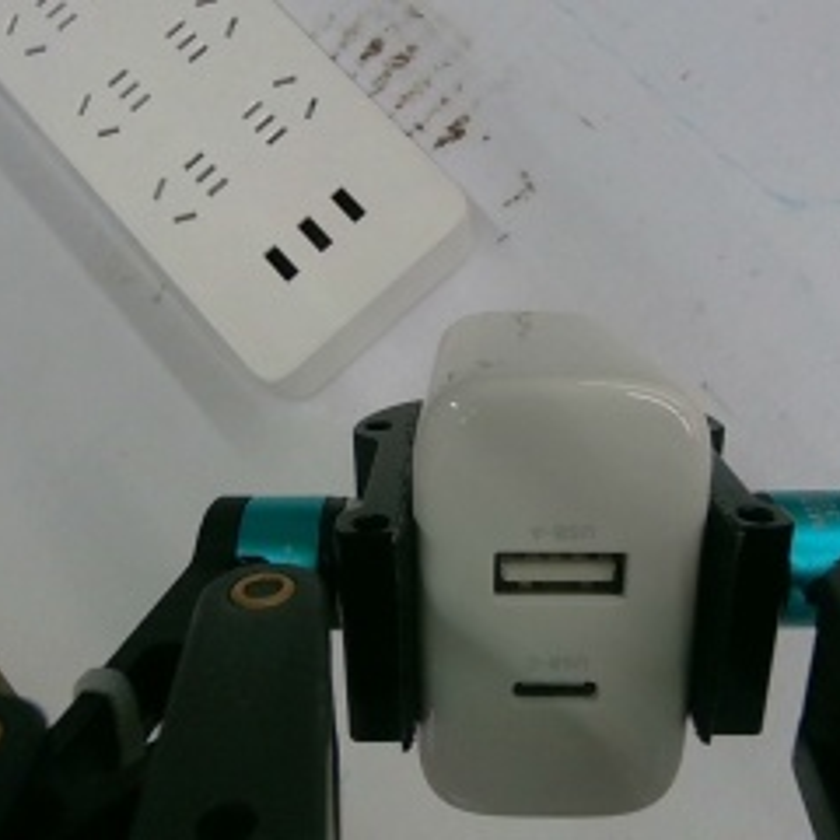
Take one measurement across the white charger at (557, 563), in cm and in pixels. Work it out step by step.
True size ≈ 3.0 cm
Endpoints: (421, 563), (698, 563)
Size in pixels = 698 − 421 = 277 px
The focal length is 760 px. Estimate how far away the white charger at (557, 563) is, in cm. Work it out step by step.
Distance from the camera = focal length × true size ÷ size in pixels = 760 × 3.0 ÷ 277 = 8.2 cm
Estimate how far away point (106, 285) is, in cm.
27.2
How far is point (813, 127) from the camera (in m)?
0.262
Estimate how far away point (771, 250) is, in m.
0.256
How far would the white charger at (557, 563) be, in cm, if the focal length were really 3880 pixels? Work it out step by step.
Distance from the camera = focal length × true size ÷ size in pixels = 3880 × 3.0 ÷ 277 = 42.0 cm
